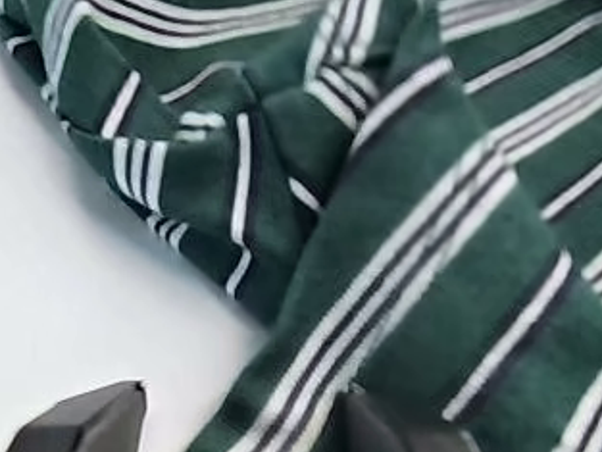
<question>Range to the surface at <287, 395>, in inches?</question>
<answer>3.9 in</answer>
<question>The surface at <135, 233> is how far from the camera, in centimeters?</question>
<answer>12.5 cm</answer>
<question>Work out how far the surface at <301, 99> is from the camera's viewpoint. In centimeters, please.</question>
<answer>12.2 cm</answer>
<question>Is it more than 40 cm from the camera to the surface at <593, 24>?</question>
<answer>No</answer>
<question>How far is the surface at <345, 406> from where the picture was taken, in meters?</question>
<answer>0.098 m</answer>
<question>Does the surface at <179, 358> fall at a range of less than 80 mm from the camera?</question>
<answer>No</answer>
